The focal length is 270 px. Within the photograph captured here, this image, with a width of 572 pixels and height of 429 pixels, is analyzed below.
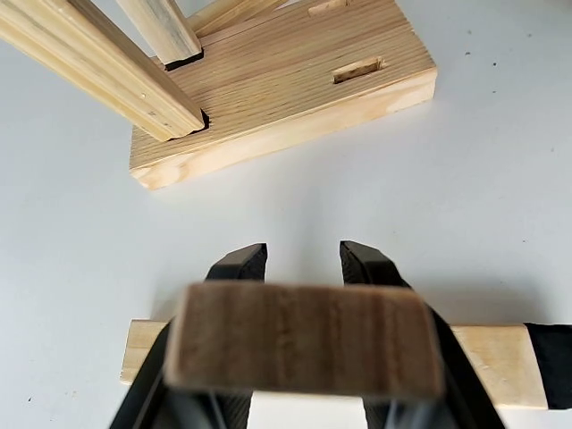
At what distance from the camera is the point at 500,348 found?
124 millimetres

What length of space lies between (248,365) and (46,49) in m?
0.172

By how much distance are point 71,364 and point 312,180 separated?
21.6 cm

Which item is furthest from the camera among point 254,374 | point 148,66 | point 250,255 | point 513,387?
point 148,66

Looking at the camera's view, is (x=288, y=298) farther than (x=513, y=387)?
No

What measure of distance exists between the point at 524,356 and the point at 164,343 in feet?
0.484

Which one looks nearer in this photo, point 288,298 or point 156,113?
point 288,298

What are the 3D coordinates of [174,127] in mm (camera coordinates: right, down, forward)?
(-86, -75, 193)

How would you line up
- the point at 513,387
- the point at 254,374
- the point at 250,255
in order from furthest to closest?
the point at 513,387 → the point at 250,255 → the point at 254,374

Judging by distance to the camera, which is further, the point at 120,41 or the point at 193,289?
the point at 120,41

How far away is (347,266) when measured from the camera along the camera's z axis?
0.098m

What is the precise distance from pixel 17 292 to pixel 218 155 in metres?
0.205

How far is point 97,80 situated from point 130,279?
132 millimetres

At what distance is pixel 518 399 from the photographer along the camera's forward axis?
0.376ft

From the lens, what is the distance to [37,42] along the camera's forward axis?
0.397 ft

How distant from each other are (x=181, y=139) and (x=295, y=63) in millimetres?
110

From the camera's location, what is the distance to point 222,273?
0.074m

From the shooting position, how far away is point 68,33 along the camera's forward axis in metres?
0.122

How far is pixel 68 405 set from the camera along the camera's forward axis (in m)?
0.179

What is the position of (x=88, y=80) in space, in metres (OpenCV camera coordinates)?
(-0.112, -0.082, 0.146)

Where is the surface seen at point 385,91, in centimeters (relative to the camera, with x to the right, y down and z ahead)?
(6.4, -9.9, 19.1)

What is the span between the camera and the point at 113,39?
0.136 m

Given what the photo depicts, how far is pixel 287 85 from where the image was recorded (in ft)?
0.696
